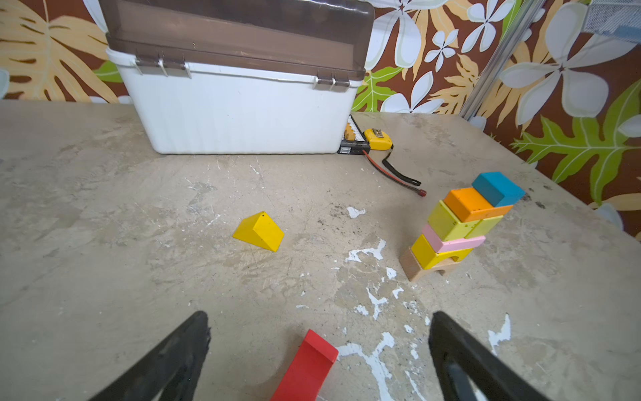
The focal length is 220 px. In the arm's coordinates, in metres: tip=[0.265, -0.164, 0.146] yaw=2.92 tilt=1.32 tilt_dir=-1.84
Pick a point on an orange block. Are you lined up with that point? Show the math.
Orange block: pixel (471, 205)
Going straight down, the gripper lands at: (286, 394)
Gap right in the image ~ 0.149 m
Gap up in the image ~ 0.113 m
Image right, in the arm's axes = (cos(yaw), sin(yaw)) = (cos(2.92), sin(2.92)) = (-0.976, 0.220)
Image up, in the arm's axes = (-sin(yaw), cos(yaw)) = (-0.220, -0.976)
Move = gap right * image right + gap up * image up = 0.149 * (-0.976, 0.220) + 0.113 * (-0.220, -0.976) = (-0.170, -0.078) m
Target = tip + move = (0.265, -0.164) + (-0.170, -0.078) = (0.095, -0.242) m
Distance to move = sqrt((-0.170)**2 + (-0.078)**2) = 0.187 m
Lined up (within 0.02 m)? 0.187 >= 0.02, so no
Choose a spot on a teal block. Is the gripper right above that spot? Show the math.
Teal block: pixel (497, 187)
Going straight down, the gripper lands at: (286, 394)
Gap right in the image ~ 0.171 m
Gap up in the image ~ 0.124 m
Image right, in the arm's axes = (cos(yaw), sin(yaw)) = (cos(2.92), sin(2.92)) = (-0.976, 0.220)
Image up, in the arm's axes = (-sin(yaw), cos(yaw)) = (-0.220, -0.976)
Move = gap right * image right + gap up * image up = 0.171 * (-0.976, 0.220) + 0.124 * (-0.220, -0.976) = (-0.194, -0.083) m
Target = tip + move = (0.265, -0.164) + (-0.194, -0.083) = (0.071, -0.247) m
Distance to move = sqrt((-0.194)**2 + (-0.083)**2) = 0.211 m
Lined up (within 0.02 m)? 0.211 >= 0.02, so no
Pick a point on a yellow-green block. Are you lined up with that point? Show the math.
Yellow-green block: pixel (447, 221)
Going straight down, the gripper lands at: (286, 394)
Gap right in the image ~ 0.139 m
Gap up in the image ~ 0.114 m
Image right, in the arm's axes = (cos(yaw), sin(yaw)) = (cos(2.92), sin(2.92)) = (-0.976, 0.220)
Image up, in the arm's axes = (-sin(yaw), cos(yaw)) = (-0.220, -0.976)
Move = gap right * image right + gap up * image up = 0.139 * (-0.976, 0.220) + 0.114 * (-0.220, -0.976) = (-0.161, -0.081) m
Target = tip + move = (0.265, -0.164) + (-0.161, -0.081) = (0.104, -0.245) m
Distance to move = sqrt((-0.161)**2 + (-0.081)**2) = 0.180 m
Lined up (within 0.02 m)? 0.180 >= 0.02, so no
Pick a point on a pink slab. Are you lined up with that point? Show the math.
Pink slab: pixel (451, 243)
Going straight down, the gripper lands at: (286, 394)
Gap right in the image ~ 0.152 m
Gap up in the image ~ 0.107 m
Image right, in the arm's axes = (cos(yaw), sin(yaw)) = (cos(2.92), sin(2.92)) = (-0.976, 0.220)
Image up, in the arm's axes = (-sin(yaw), cos(yaw)) = (-0.220, -0.976)
Move = gap right * image right + gap up * image up = 0.152 * (-0.976, 0.220) + 0.107 * (-0.220, -0.976) = (-0.172, -0.071) m
Target = tip + move = (0.265, -0.164) + (-0.172, -0.071) = (0.093, -0.235) m
Distance to move = sqrt((-0.172)**2 + (-0.071)**2) = 0.186 m
Lined up (within 0.02 m)? 0.186 >= 0.02, so no
